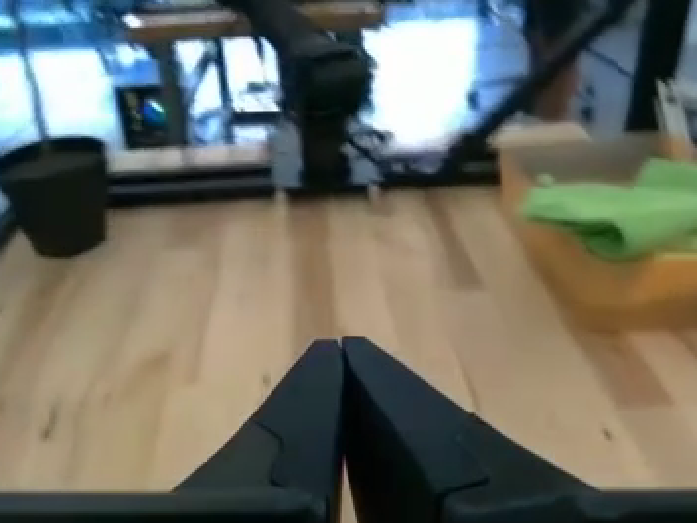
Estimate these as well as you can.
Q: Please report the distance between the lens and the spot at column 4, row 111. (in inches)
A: 157
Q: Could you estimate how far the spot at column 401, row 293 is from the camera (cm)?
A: 58
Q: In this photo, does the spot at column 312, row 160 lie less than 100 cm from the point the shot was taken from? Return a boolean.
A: true
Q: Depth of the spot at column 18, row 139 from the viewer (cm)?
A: 360
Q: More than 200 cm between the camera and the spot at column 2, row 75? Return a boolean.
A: true
